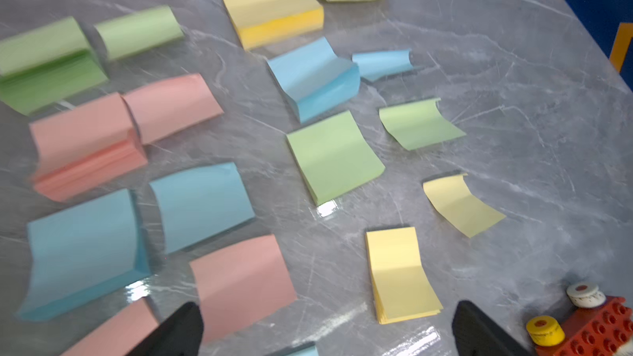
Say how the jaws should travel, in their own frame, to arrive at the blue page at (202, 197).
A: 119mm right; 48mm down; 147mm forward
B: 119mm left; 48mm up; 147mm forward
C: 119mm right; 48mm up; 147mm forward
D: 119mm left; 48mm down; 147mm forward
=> D
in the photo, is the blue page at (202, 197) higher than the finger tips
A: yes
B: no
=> A
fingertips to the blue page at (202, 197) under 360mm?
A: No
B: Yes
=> B
